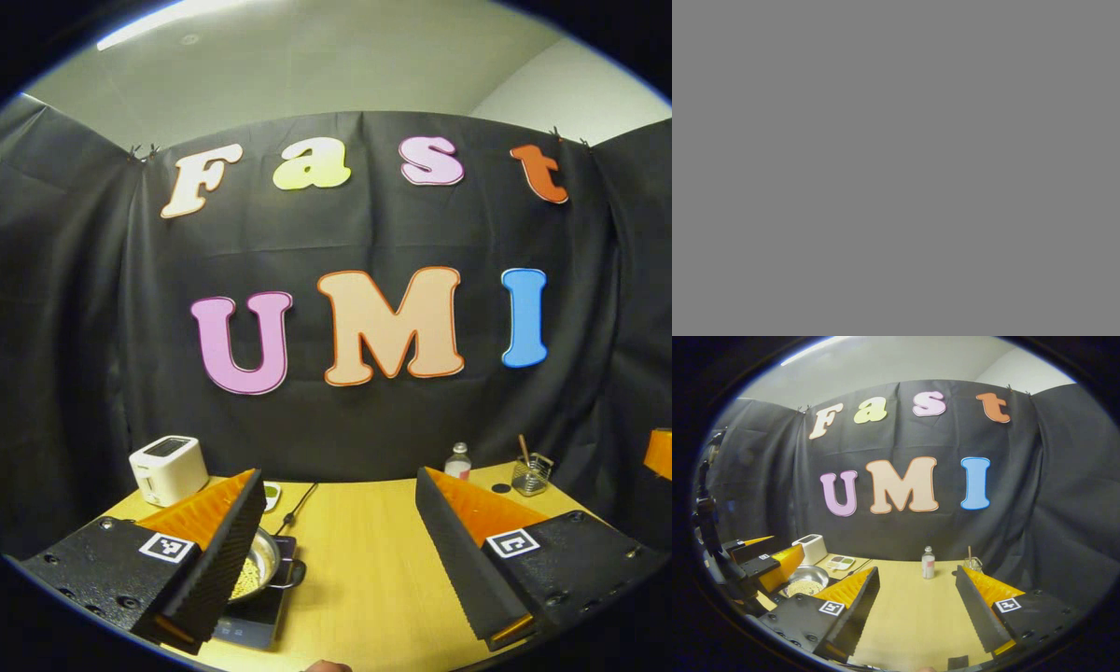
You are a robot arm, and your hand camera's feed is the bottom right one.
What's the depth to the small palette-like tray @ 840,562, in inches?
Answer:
The camera is 31.4in from the small palette-like tray @ 840,562.
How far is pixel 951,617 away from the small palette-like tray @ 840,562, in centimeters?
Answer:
~69.1cm
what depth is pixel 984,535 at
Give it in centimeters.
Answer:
Pixel 984,535 sits about 69.0cm away.
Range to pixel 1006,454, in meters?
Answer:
Roughly 0.600m.
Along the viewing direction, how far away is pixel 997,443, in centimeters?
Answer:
Approximately 60.1cm.
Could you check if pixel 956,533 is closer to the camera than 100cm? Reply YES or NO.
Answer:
YES
